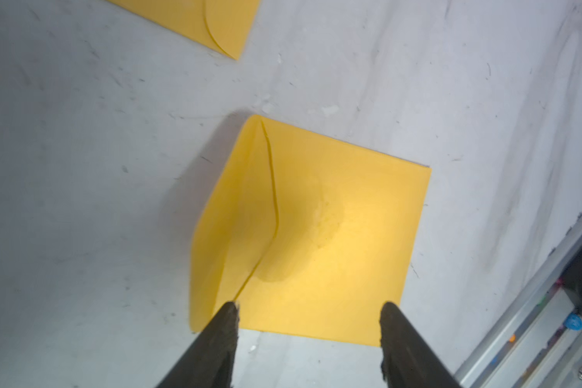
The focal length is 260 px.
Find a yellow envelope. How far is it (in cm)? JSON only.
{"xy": [328, 241], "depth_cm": 15.4}
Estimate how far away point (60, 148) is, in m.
0.123
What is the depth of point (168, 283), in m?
0.137
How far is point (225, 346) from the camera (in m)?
0.081
